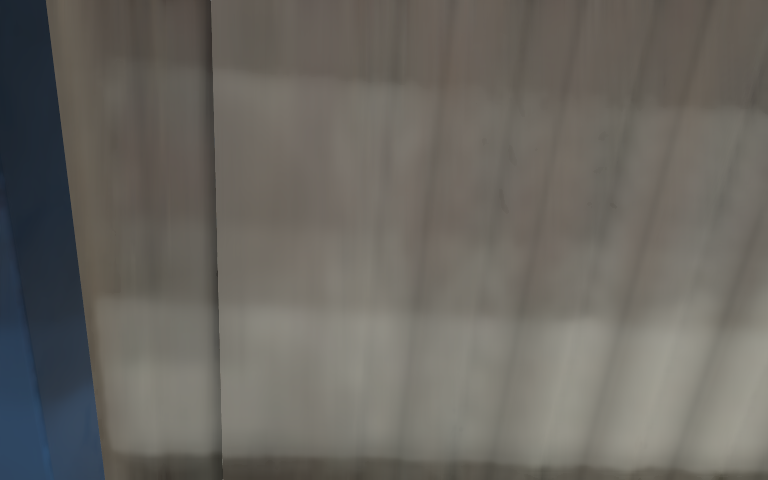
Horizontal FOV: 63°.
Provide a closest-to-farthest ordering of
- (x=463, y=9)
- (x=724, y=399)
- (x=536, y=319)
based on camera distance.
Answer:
(x=463, y=9) < (x=536, y=319) < (x=724, y=399)

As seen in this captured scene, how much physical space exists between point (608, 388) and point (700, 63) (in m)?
0.160

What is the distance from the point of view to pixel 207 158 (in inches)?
10.38

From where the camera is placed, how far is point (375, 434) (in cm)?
32.5

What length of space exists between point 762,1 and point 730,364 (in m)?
0.171

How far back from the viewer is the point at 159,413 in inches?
12.33

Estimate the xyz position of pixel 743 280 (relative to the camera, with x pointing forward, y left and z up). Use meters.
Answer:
(0.296, -0.169, -0.019)

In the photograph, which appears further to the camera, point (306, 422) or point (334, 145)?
point (306, 422)

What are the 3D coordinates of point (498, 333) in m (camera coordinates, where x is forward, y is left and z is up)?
(0.304, -0.055, -0.045)

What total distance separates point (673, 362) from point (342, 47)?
22.2cm

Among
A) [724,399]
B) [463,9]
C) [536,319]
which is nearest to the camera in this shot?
[463,9]

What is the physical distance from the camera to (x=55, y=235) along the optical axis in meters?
0.195

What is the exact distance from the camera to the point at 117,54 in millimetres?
241

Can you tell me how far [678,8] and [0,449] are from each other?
28.6cm

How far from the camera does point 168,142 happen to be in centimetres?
25.9

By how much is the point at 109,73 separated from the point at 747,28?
25.0 cm

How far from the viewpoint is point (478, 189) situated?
270mm

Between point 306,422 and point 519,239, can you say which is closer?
point 519,239

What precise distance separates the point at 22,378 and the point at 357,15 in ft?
0.550

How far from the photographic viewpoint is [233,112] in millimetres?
252

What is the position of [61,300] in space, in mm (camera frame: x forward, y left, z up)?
(203, 103, -19)

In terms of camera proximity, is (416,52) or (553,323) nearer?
(416,52)

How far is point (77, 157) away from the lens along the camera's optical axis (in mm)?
257
